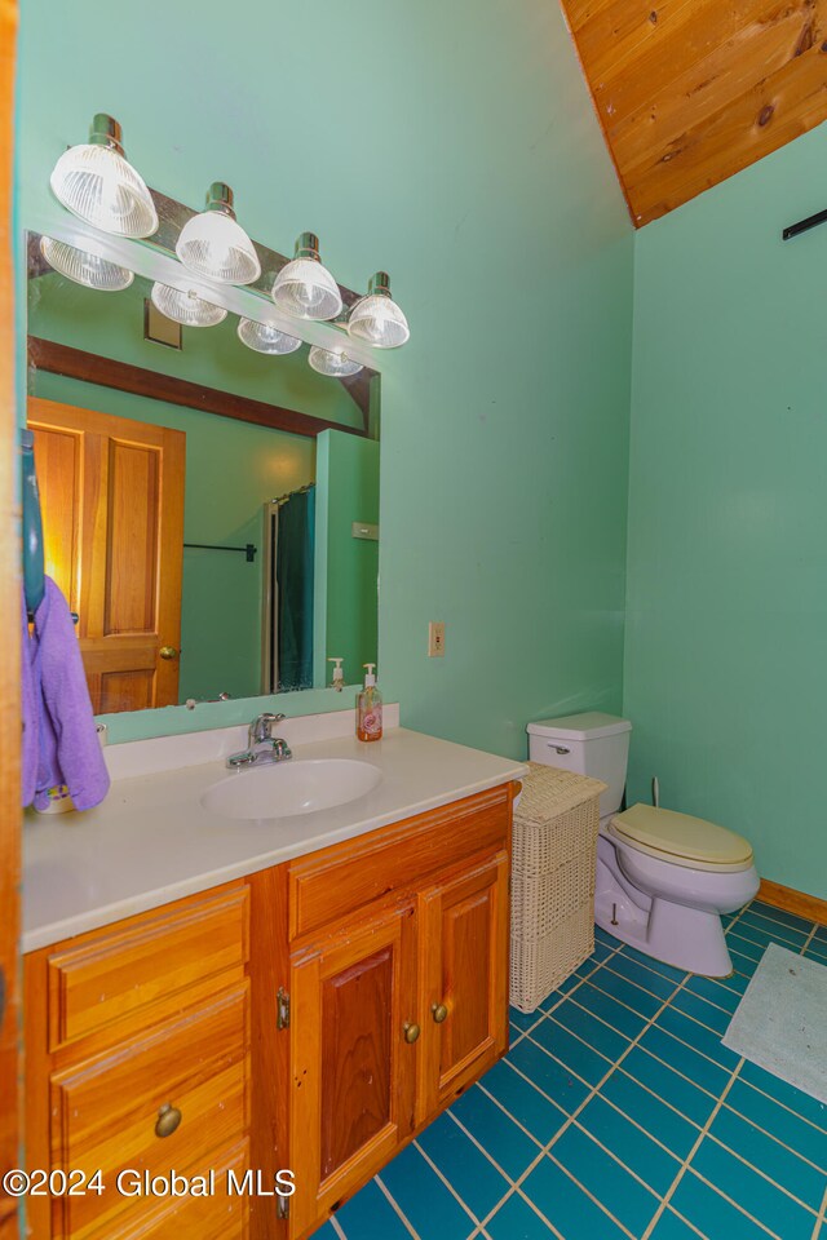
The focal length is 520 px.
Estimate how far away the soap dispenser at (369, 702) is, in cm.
147.8
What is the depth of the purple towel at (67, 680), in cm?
82.1
